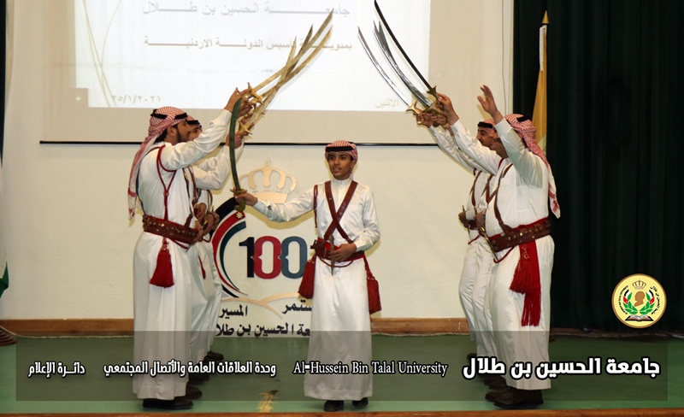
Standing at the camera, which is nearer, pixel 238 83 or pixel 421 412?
pixel 421 412

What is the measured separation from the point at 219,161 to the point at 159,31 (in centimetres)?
195

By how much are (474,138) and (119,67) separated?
3310mm

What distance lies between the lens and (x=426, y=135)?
639cm

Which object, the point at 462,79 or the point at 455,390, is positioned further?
the point at 462,79

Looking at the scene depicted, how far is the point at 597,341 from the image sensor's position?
6.17 m

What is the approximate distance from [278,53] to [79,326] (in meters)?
2.88

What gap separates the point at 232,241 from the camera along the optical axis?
636 centimetres

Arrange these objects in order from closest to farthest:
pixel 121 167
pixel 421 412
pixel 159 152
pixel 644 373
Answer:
pixel 421 412
pixel 159 152
pixel 644 373
pixel 121 167

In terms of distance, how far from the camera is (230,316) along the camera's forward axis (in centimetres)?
630

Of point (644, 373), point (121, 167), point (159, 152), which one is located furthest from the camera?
point (121, 167)

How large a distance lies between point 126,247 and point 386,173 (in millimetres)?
2305

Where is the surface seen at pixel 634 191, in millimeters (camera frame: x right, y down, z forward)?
(2526, -144, 6418)

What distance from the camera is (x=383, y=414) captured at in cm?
346

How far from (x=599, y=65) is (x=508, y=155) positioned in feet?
9.24

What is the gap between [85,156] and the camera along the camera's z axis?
20.6 feet

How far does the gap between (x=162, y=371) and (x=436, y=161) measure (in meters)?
3.23

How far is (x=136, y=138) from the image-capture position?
6.26 m

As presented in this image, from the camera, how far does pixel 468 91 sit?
634cm

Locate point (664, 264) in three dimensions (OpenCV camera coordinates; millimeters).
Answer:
(2840, 493, 6547)

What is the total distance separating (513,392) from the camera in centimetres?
419

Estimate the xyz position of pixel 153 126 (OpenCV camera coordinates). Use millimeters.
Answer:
(-1113, -487, 4391)

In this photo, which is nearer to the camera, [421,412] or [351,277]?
[421,412]
